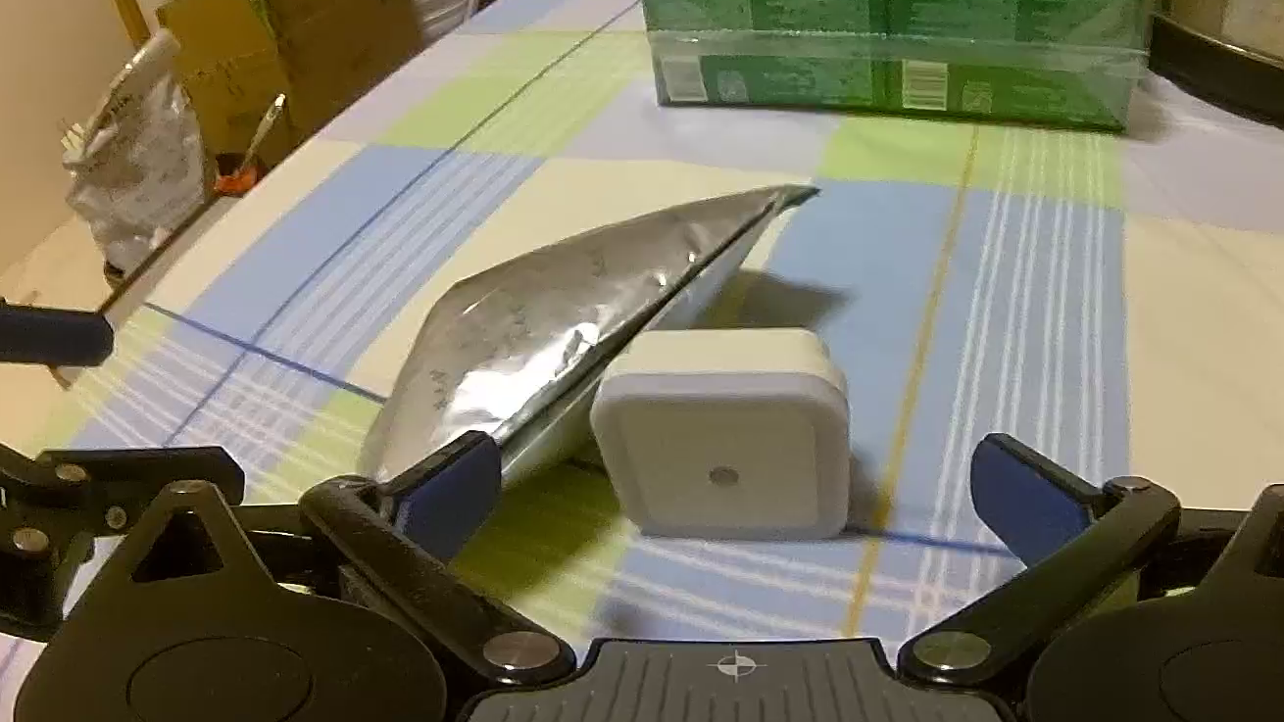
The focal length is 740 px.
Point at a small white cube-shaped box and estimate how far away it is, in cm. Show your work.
Pixel: (717, 427)
Opposite edges: (595, 434), (848, 434)
Span in the image = 848 − 595 = 253 px
Real span ≈ 6.2 cm
Depth = focal length × real span ÷ span in the image = 740 × 6.2 ÷ 253 = 18.1 cm
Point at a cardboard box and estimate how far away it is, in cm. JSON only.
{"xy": [315, 21], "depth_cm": 94.9}
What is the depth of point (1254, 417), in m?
0.198
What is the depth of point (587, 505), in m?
0.212
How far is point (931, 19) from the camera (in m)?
0.325
